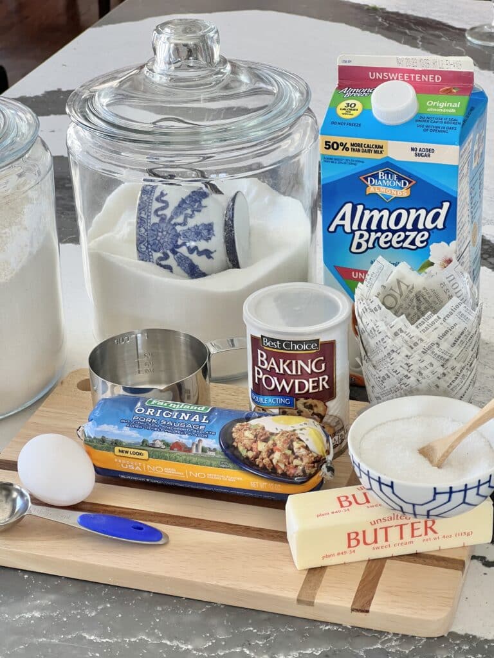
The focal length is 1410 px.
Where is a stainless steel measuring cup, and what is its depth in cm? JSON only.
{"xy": [156, 365], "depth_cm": 99.9}
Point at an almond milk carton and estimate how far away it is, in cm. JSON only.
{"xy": [402, 168], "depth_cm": 94.4}
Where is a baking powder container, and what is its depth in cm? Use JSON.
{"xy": [300, 354], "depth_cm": 90.2}
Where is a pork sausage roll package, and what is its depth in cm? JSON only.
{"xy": [207, 446], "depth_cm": 89.7}
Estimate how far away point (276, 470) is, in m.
0.880
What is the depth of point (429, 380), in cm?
91.7
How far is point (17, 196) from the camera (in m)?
0.964
